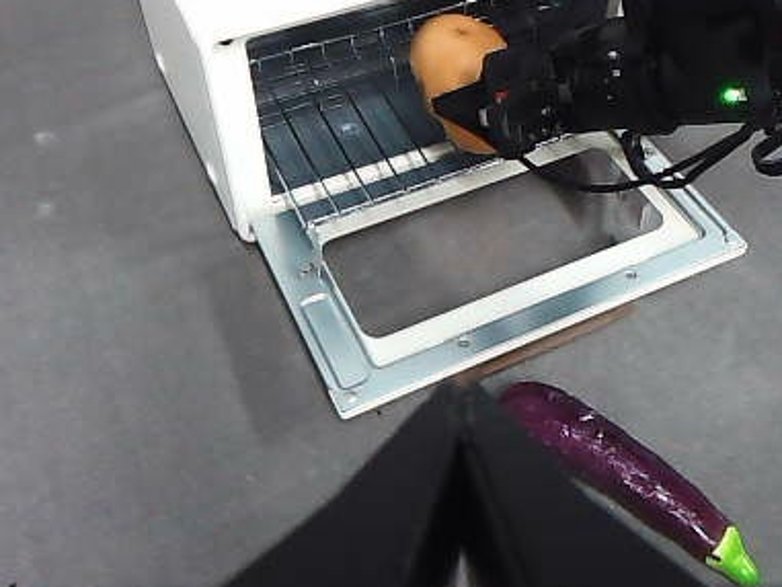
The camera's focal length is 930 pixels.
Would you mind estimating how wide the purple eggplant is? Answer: 3.3 cm, roughly.
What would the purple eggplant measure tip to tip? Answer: I make the purple eggplant about 16.3 cm.
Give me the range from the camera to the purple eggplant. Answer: I'd estimate 52.7 cm.
